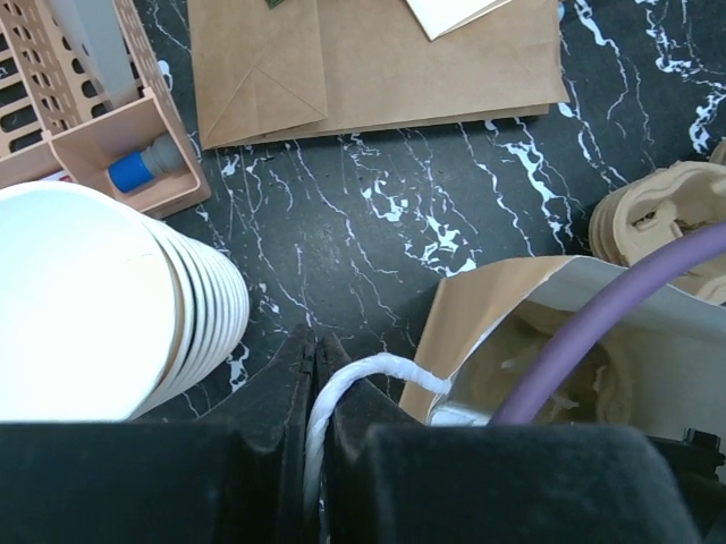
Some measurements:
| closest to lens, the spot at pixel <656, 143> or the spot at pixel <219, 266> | the spot at pixel <219, 266> |
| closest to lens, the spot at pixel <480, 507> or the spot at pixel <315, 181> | the spot at pixel <480, 507> |
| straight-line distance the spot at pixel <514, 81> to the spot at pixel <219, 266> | 29.6 centimeters |
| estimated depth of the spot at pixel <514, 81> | 41.1 centimeters |
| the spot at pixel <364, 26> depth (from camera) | 40.9 centimeters |
